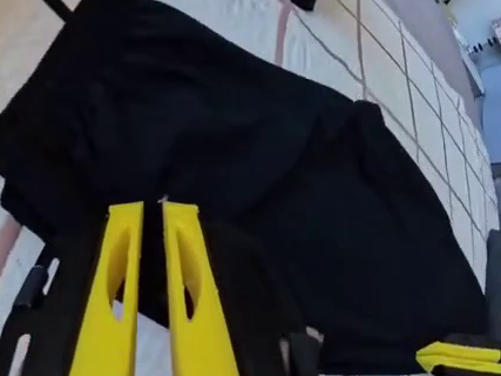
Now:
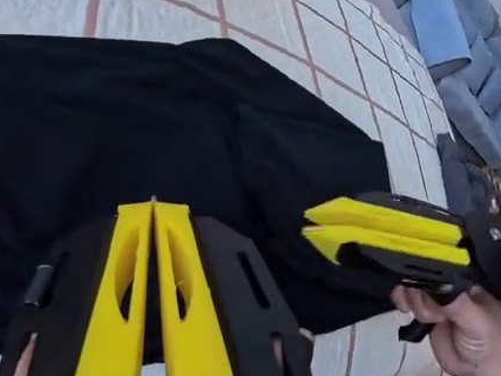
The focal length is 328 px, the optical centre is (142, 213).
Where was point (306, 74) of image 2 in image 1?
[413, 150]
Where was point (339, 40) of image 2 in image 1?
[435, 124]
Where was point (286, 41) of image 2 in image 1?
[402, 116]
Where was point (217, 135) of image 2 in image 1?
[358, 184]
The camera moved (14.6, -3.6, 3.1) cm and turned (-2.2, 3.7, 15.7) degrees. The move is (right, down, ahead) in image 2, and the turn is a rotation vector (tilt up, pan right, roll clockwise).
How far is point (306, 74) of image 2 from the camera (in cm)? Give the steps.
In image 1: (413, 150)
Lens distortion: too large to triangulate
Depth by eye ≈ 47.6 cm
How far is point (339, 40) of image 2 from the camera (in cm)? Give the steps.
In image 1: (435, 124)
Lens distortion: too large to triangulate
Depth by eye ≈ 57.8 cm
